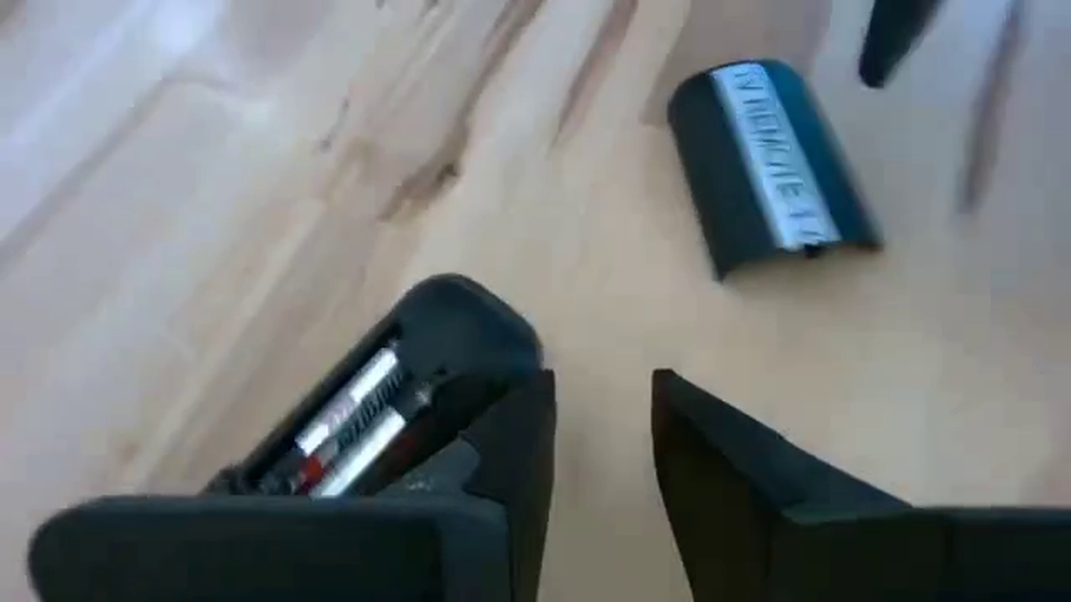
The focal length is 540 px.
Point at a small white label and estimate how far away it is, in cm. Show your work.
Position in the image: (778, 168)
Endpoints: (747, 168), (799, 145)
Apparent span = sqrt((799 - 747)^2 + (168 - 145)^2) = 57 px
Real span: about 1.5 cm
Depth = focal length * real span / apparent span = 540 * 1.5 / 57 = 14.2 cm
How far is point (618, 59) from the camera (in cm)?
18.2
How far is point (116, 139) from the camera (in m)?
0.20
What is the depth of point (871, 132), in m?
0.16
